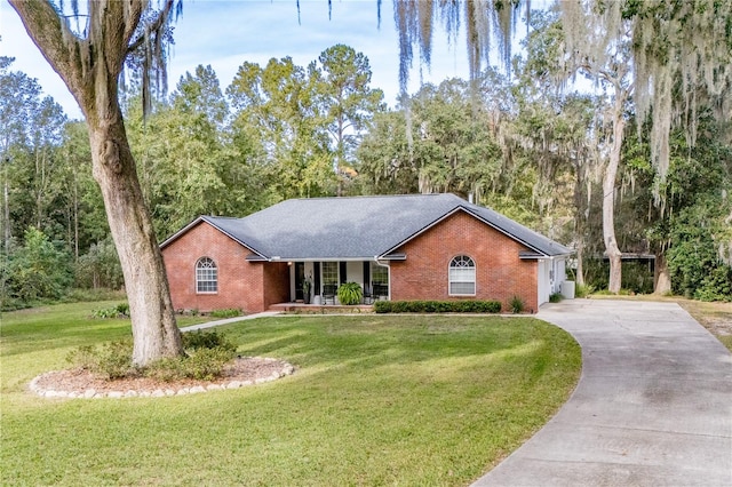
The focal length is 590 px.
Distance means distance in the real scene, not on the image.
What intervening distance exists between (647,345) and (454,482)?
8585 mm

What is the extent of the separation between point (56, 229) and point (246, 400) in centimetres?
2924

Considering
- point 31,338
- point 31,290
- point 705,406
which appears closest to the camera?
point 705,406

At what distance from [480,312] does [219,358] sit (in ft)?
36.1

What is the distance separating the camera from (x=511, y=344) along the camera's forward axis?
12055mm

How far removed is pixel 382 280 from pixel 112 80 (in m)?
13.2

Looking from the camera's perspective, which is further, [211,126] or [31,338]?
[211,126]

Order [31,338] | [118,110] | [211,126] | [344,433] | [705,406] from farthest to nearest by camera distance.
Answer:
[211,126]
[31,338]
[118,110]
[705,406]
[344,433]

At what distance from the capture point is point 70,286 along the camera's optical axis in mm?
27844

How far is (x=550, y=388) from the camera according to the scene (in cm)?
820

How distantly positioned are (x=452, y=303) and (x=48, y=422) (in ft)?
42.9

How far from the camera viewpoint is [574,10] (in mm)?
7238

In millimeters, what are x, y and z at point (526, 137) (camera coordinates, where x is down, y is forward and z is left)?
(-4832, 27109, -7340)

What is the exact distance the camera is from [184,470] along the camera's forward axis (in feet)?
17.0

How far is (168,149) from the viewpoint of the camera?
1128 inches

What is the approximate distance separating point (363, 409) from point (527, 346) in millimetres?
5684

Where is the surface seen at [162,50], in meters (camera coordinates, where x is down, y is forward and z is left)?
(-2.98, 9.18, 3.14)

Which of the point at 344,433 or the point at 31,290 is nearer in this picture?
the point at 344,433

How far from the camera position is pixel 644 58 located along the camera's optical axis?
10531 millimetres

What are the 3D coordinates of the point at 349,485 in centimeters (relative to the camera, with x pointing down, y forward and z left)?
(195, 477, 13)

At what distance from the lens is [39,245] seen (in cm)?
2436

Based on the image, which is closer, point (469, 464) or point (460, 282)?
point (469, 464)

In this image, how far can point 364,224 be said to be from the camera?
22.0m
